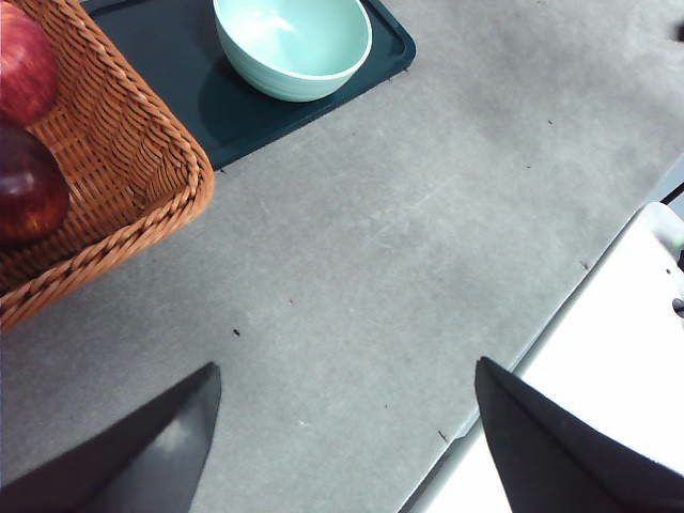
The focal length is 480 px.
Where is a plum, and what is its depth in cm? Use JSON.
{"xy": [27, 187], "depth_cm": 24.8}
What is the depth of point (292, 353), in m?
0.325
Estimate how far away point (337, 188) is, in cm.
38.8
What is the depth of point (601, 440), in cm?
8.2
